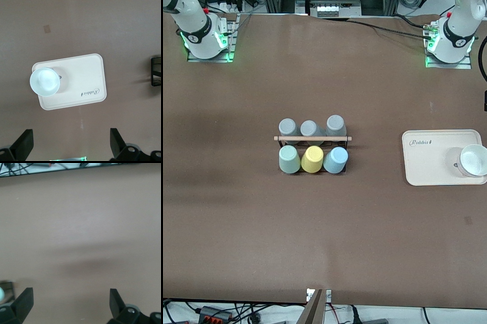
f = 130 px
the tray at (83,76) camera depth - 58.0 centimetres.
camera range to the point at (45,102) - 59.6 centimetres.
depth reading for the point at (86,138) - 64.7 centimetres.
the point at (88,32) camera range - 54.4 centimetres.
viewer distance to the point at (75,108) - 61.2 centimetres.
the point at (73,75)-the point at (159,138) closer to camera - The point at (73,75).
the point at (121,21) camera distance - 54.2 centimetres.
